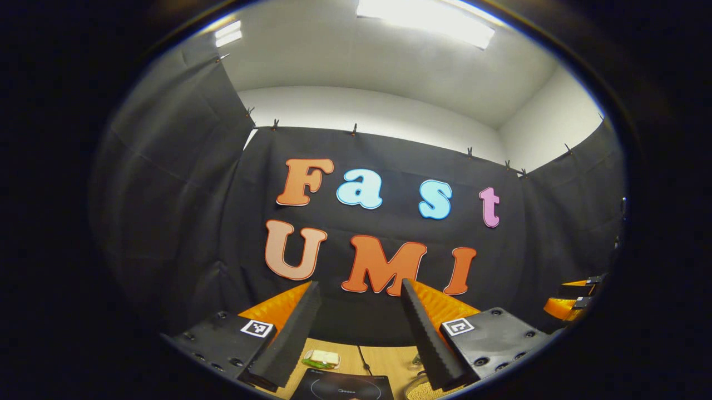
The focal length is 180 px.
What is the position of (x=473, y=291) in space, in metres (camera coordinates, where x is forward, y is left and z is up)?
(0.630, -0.596, -0.523)

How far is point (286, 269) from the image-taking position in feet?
2.273

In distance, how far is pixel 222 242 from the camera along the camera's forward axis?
67.8 centimetres

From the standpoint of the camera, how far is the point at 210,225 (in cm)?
63.0

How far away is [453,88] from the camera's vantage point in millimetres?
1455

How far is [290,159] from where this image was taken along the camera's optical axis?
916 mm

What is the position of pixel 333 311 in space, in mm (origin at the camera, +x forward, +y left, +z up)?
(629, 98, -554)

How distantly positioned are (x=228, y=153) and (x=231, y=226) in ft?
1.571

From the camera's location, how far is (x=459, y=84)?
136.8cm

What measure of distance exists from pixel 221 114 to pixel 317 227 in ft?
2.916

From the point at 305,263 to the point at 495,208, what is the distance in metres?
1.060

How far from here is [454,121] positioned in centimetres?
176.7

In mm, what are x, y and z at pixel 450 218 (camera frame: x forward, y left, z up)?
(764, -462, -95)

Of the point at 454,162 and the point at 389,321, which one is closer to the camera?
the point at 389,321

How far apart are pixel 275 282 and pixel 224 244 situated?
0.340 metres

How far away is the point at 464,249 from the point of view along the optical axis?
709 mm

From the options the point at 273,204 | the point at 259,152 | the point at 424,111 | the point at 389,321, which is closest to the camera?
the point at 389,321

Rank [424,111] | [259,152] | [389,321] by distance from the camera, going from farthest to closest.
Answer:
[424,111]
[259,152]
[389,321]

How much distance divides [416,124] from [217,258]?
214.8cm

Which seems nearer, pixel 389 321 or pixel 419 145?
pixel 389 321

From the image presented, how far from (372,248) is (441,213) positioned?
37.7cm

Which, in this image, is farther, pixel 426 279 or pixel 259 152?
pixel 259 152

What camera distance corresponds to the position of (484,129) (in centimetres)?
177.4
